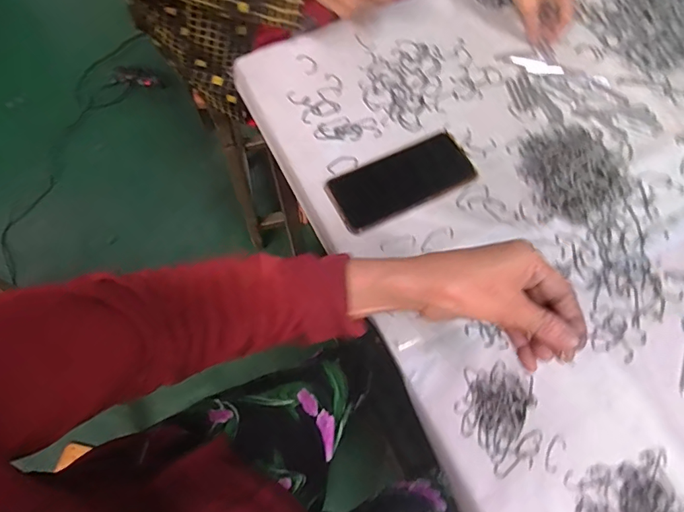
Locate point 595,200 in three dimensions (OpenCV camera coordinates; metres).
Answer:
(0.285, -0.063, 0.528)

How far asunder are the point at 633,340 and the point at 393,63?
0.447m

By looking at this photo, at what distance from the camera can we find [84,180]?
1.535 m

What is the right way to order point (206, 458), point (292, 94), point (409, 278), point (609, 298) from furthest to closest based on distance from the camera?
point (292, 94)
point (609, 298)
point (206, 458)
point (409, 278)

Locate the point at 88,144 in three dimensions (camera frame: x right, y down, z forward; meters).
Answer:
(-0.836, -0.366, 1.545)

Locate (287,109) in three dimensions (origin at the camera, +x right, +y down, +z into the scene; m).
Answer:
(-0.070, -0.188, 0.601)

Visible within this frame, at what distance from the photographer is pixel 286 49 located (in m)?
0.647

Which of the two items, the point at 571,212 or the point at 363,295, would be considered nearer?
the point at 363,295

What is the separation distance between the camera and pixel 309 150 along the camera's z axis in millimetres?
575

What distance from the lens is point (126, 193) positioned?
5.120 ft

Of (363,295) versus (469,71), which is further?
(469,71)

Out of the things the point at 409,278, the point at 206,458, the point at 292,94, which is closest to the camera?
the point at 409,278

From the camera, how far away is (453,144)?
0.579 meters

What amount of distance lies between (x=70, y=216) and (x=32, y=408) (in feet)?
4.978

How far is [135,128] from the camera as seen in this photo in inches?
60.66

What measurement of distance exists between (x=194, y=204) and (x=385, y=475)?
101.8 cm

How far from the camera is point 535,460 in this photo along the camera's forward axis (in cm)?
43.8

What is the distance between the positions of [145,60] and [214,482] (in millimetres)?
1876

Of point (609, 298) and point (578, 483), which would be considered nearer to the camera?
point (578, 483)

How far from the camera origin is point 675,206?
549mm

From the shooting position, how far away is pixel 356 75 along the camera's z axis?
62.7 cm

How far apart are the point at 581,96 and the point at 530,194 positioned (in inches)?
6.60

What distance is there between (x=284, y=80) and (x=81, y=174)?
47.40 inches
